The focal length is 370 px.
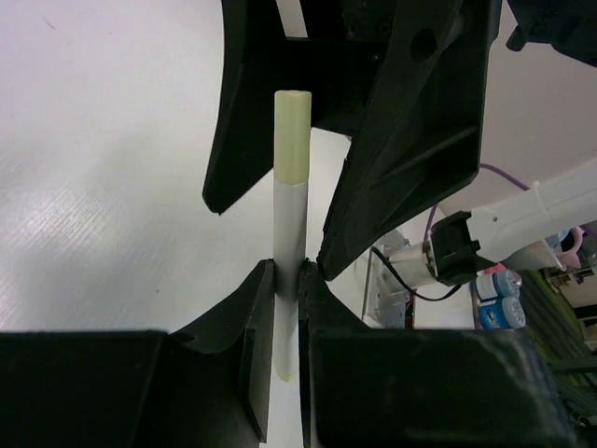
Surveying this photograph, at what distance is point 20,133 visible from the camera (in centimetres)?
28.5

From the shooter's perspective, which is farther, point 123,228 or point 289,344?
point 123,228

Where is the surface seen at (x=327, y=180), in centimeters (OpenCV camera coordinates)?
(4.1, -6.9, 58.0)

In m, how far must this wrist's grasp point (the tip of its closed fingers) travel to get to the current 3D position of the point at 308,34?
0.111

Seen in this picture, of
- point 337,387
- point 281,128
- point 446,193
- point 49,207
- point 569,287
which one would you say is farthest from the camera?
point 569,287

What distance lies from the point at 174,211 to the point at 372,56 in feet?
0.863

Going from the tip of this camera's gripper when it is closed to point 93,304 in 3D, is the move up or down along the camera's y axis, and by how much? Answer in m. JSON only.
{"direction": "down", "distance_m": 0.043}

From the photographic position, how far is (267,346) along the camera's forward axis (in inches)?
4.57

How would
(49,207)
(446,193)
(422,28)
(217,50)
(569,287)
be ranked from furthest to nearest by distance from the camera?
(569,287) > (217,50) > (49,207) > (446,193) > (422,28)

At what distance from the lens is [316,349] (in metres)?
0.041

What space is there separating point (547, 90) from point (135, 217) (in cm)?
69.3

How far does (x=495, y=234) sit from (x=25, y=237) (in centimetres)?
48.5

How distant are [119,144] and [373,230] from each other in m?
0.296

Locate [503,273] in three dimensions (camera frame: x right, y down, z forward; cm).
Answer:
(43.8, 10.6, 79.0)

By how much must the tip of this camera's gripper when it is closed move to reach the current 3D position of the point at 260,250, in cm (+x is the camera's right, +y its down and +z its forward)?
(-4.1, 1.2, 27.5)

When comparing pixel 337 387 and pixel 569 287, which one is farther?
pixel 569 287

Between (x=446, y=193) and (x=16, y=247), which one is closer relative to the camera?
(x=446, y=193)

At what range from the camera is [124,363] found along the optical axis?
0.109 ft

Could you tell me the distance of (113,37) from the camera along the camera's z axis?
0.382 meters

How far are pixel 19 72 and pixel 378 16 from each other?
313 mm

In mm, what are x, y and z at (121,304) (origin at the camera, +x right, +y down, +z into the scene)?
(-146, 65, 293)

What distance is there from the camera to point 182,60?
0.444 m

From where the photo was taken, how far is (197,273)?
1.157 ft

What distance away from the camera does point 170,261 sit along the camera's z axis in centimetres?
33.7

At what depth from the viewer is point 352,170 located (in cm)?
12.3

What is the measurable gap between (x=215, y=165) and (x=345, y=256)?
7.5 centimetres

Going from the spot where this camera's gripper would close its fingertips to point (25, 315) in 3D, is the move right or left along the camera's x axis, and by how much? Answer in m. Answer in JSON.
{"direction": "left", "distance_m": 0.182}
